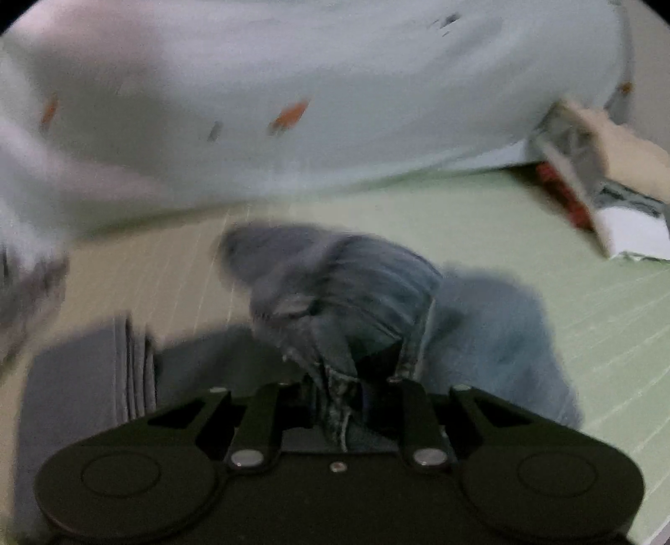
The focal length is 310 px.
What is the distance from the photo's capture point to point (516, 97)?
41.8cm

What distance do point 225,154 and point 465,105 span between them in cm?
40.1

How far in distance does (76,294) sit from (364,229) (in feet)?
1.565

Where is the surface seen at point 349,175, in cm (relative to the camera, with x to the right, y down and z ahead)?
(1.2, -20.0, 51.3)

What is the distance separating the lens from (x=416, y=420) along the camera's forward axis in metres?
0.072

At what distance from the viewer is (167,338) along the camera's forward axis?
29.9 centimetres

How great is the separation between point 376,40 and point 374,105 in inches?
4.16

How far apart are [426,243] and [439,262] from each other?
45 millimetres

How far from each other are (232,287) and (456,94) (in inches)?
17.55

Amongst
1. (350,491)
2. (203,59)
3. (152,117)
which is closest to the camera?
(350,491)

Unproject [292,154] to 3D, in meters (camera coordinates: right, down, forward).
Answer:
(-0.078, -0.217, 0.460)

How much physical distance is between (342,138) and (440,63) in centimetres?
20.0

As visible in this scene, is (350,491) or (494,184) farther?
(494,184)

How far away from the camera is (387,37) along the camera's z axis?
0.328 m

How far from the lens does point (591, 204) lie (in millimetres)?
363

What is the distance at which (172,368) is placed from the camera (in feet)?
0.785

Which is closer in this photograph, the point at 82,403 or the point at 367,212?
the point at 82,403

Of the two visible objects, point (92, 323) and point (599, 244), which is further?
point (599, 244)

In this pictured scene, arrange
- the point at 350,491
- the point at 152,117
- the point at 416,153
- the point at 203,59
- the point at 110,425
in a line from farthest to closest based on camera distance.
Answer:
the point at 416,153, the point at 152,117, the point at 203,59, the point at 110,425, the point at 350,491

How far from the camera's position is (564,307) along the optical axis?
29.2 cm

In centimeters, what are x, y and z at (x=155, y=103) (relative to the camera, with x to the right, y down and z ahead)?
(-27.8, -28.1, 34.4)

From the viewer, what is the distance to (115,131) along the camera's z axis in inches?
14.42

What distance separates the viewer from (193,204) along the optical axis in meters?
0.495
